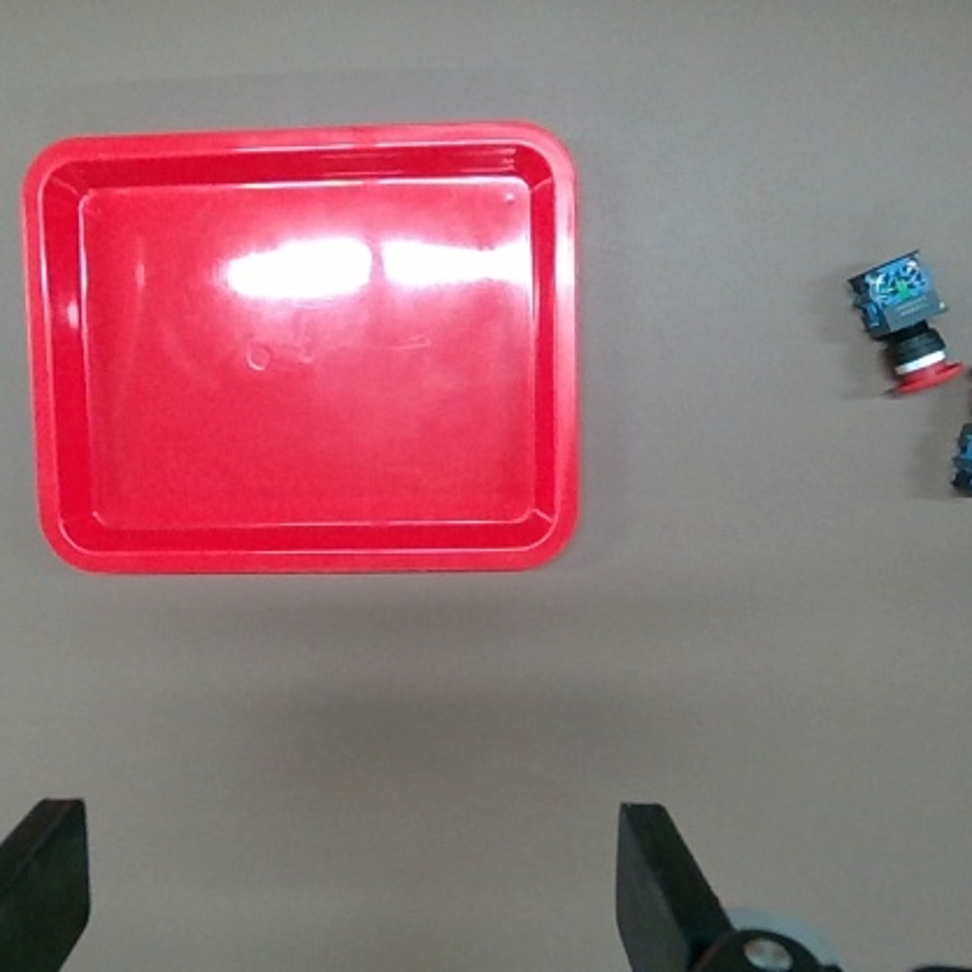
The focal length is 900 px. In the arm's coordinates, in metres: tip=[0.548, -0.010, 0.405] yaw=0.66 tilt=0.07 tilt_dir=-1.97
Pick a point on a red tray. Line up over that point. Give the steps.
Red tray: at (303, 333)
Spot straight below the gripper: (435, 500)
Offset right in the image ≈ -0.081 m
Offset up in the image ≈ 0.107 m
Image right, in the arm's axes = (cos(yaw), sin(yaw)) = (cos(0.66), sin(0.66)) = (0.790, 0.613)
Image up, in the arm's axes = (-sin(yaw), cos(yaw)) = (-0.613, 0.790)
Move = offset right × image right + offset up × image up = -0.081 × (0.790, 0.613) + 0.107 × (-0.613, 0.790) = (-0.130, 0.035) m
New position = tip + move = (0.548, -0.010) + (-0.130, 0.035) = (0.418, 0.025) m
Distance to move = √((-0.130)² + 0.035²) = 0.135 m
Already lined up (within 0.02 m)? 0.135 ≥ 0.02, so no
